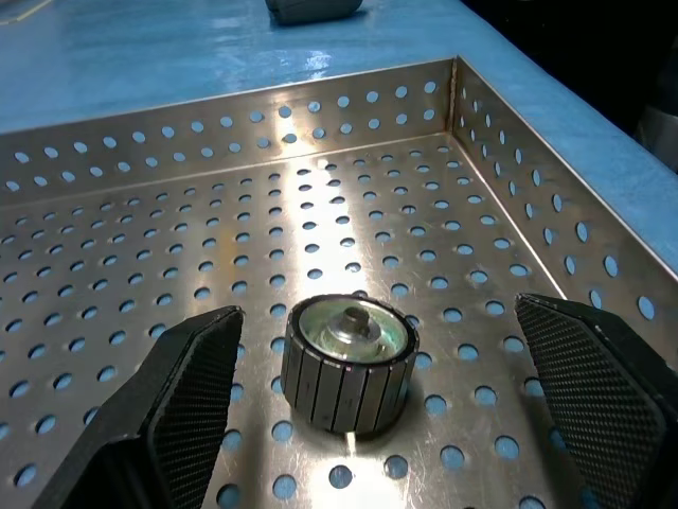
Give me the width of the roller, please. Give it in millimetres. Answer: ~35 millimetres
